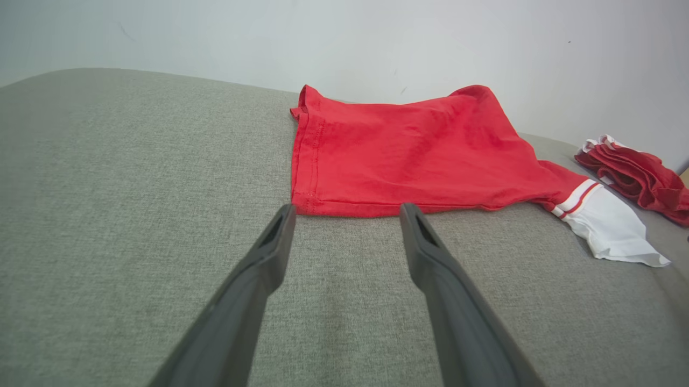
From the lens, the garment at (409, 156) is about 27 centimeters away.
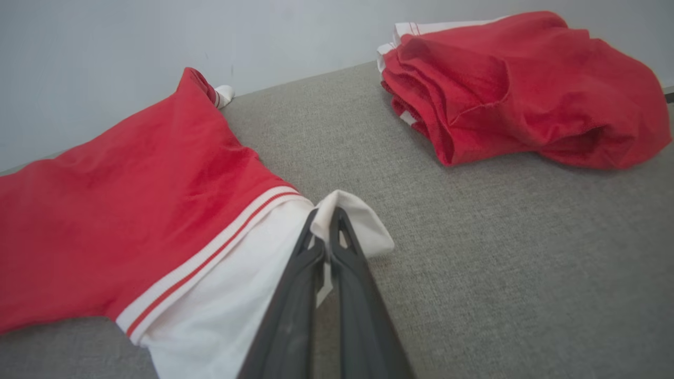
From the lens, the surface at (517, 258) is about 12 centimeters away.
